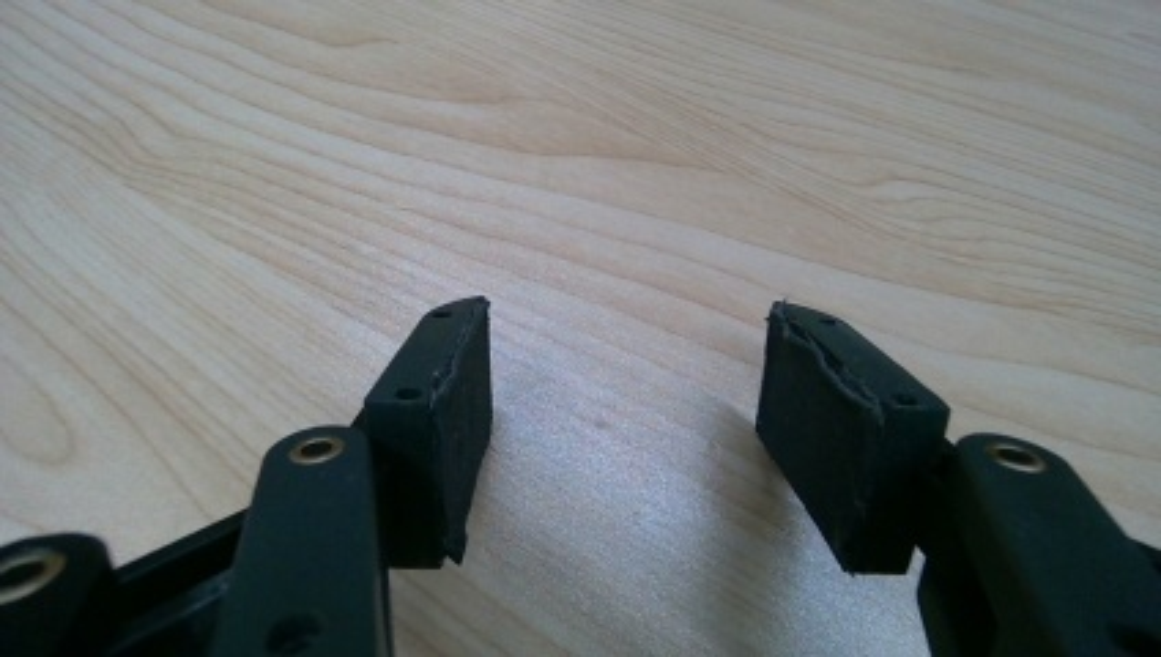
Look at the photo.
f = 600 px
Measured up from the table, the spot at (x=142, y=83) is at 0.0 centimetres.
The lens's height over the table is 9.8 centimetres.
